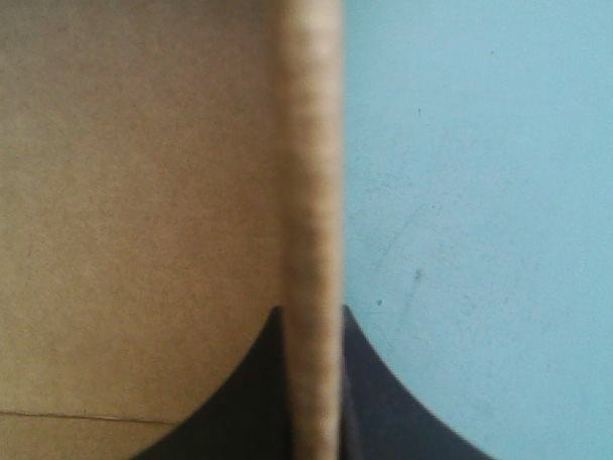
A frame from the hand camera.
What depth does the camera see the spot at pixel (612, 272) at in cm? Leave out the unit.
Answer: 38.7
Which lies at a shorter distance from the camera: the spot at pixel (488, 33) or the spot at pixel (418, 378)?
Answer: spot at pixel (418, 378)
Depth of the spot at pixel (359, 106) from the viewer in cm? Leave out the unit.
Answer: 44.1
